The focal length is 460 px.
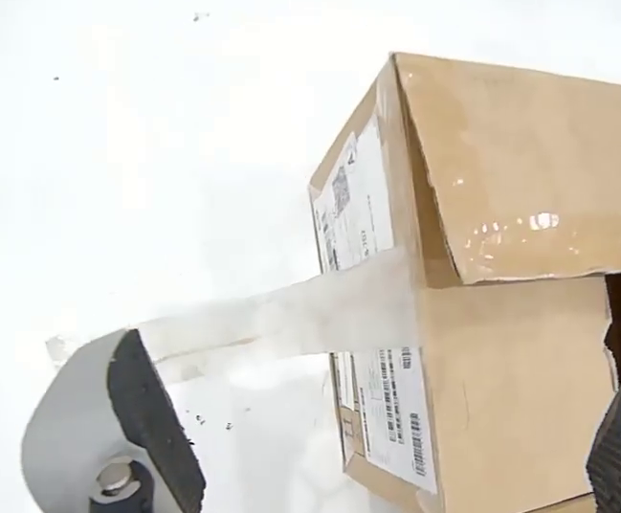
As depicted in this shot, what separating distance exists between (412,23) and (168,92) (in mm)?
228

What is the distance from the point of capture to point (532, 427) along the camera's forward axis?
0.701ft

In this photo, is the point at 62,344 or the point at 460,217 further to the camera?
the point at 62,344

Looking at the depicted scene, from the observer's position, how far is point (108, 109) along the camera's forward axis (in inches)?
14.26

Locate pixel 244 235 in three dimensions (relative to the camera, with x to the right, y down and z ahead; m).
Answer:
(-0.050, -0.014, 0.366)

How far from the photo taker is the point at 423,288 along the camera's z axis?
0.707ft

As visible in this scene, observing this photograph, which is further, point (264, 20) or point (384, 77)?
point (264, 20)

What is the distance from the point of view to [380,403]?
26.2 cm

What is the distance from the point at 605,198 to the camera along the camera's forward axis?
24.9cm

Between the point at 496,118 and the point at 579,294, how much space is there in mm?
106

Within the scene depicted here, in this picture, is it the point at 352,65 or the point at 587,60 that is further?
the point at 587,60

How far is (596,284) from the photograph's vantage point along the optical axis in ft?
0.818

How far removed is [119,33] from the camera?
1.236ft

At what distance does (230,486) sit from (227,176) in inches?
9.14

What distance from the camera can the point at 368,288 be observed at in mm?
249

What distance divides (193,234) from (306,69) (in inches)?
6.63

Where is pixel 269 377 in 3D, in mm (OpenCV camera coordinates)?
(-32, 91, 344)

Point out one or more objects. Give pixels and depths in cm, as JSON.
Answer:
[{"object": "box", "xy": [536, 376], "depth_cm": 22.2}]
